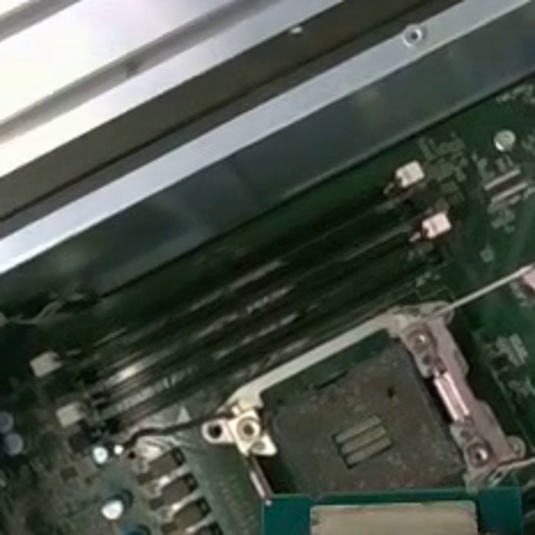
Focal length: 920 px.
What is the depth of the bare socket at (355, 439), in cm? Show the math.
Physical size ≈ 6.6 cm
Edges: (275, 480), (437, 399)
Apparent size = sqrt((437 - 275)^2 + (480 - 399)^2) = 181 px
Distance from the camera = focal length * physical size / apparent size = 920 * 6.6 / 181 = 33.5 cm
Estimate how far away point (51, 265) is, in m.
0.274
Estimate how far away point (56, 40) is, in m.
0.374
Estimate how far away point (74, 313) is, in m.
0.337
